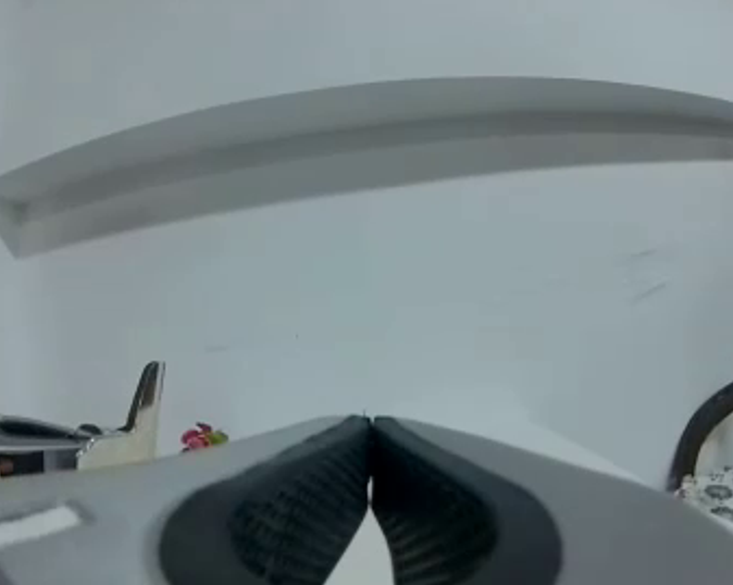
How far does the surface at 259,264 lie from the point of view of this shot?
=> The depth is 0.669 metres.
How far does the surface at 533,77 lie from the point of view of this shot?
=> The depth is 0.561 metres.
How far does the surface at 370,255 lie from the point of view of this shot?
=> The depth is 0.686 metres.
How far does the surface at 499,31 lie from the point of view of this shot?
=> The depth is 0.564 metres.
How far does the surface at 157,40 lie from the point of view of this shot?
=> The depth is 0.522 metres.
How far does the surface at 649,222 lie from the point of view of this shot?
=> The depth is 0.745 metres.
